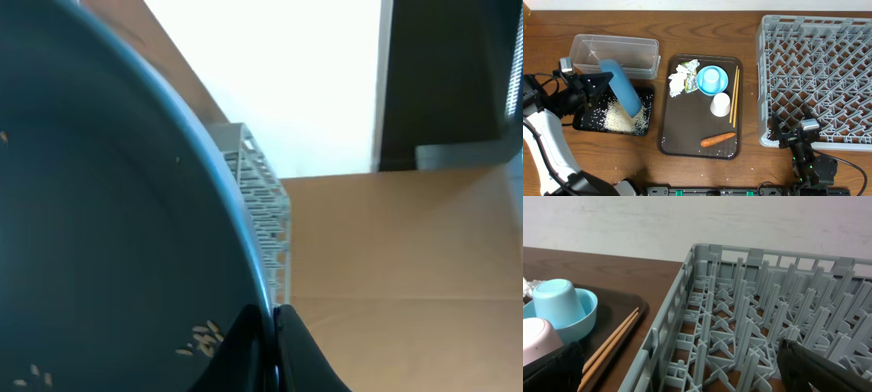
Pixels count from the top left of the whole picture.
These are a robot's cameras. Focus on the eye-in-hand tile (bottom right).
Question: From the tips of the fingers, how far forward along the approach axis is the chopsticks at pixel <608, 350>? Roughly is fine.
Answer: About 15 centimetres.

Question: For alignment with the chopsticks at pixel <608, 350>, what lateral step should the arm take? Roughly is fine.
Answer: It comes to 10 centimetres left.

